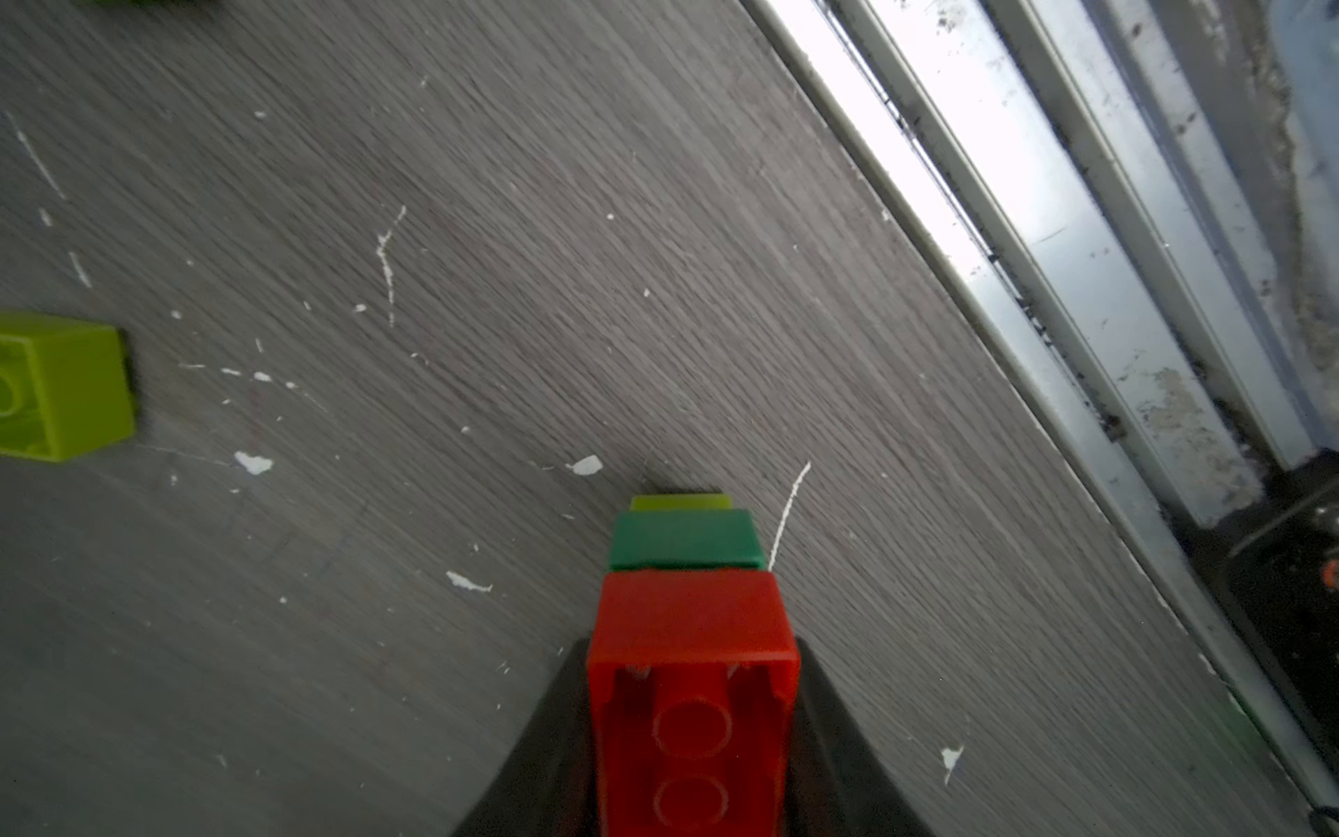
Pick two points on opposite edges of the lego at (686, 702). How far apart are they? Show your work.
Physical span ≈ 3.1 cm
Endpoints: (591, 702), (793, 702)
Span in the image = 793 - 591 = 202 px
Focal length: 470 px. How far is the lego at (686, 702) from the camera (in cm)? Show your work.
Depth = focal length · physical span / span in the image = 470 · 3.1 / 202 = 7.2 cm
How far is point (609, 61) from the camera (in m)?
0.121
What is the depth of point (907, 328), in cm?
14.2
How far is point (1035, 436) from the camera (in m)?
0.153
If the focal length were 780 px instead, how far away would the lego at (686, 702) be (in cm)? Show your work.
Depth = focal length · physical span / span in the image = 780 · 3.1 / 202 = 12.0 cm
